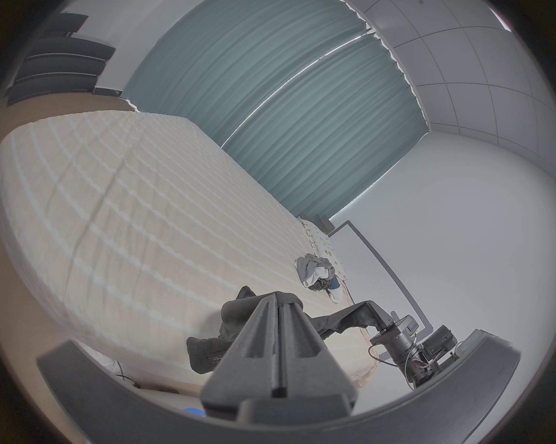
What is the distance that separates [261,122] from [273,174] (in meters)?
0.613

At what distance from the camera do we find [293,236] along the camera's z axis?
3.815 ft

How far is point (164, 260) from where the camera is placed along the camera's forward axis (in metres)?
0.281

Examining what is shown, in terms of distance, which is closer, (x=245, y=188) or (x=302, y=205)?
(x=245, y=188)

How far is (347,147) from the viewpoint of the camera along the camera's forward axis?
1.640 meters

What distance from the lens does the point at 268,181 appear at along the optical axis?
180.3 centimetres

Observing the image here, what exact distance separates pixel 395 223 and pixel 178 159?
6.014 feet

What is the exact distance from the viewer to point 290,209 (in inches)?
80.10

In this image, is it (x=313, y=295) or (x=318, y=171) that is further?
(x=318, y=171)

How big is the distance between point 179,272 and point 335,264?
4.174 ft

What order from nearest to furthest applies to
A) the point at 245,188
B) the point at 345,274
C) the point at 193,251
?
the point at 193,251
the point at 245,188
the point at 345,274

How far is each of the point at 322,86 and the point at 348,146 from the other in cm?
77.0

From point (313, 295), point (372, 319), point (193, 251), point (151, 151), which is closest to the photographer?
point (372, 319)

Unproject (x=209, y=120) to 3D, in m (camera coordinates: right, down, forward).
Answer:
(-0.742, -1.118, 1.369)

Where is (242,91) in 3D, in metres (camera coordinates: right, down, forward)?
(-0.365, -1.379, 1.251)

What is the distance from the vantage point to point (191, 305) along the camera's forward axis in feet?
0.869

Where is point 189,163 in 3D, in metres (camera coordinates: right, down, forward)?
(-0.423, -0.283, 0.634)

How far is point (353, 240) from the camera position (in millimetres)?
1561

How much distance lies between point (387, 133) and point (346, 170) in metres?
0.813

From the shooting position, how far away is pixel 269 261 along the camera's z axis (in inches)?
25.11

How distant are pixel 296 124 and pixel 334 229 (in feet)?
4.479

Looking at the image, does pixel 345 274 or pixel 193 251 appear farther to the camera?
pixel 345 274

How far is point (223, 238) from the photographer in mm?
502
